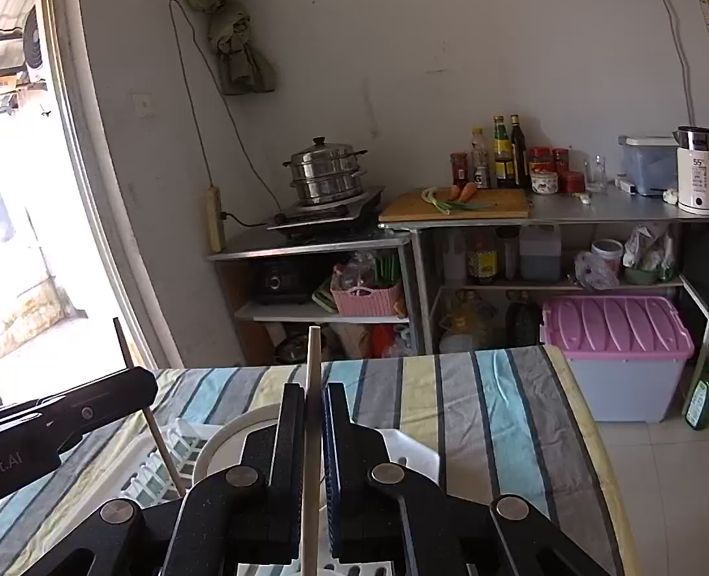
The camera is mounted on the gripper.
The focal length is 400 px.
The camera sees the spot at (53,381) at a depth of 6.7 ft.
Measured from the camera, the closer of the pink-lidded bin at pixel (618,340) and the spot at (288,302) is the pink-lidded bin at pixel (618,340).
From the viewpoint of this photo, the spot at (349,465) is 0.3 ft away.
In this image, the depth of the spot at (598,349) is roughly 3.4 ft.
Relative to the camera, the spot at (243,98) sits at a depth of 5.1 ft.
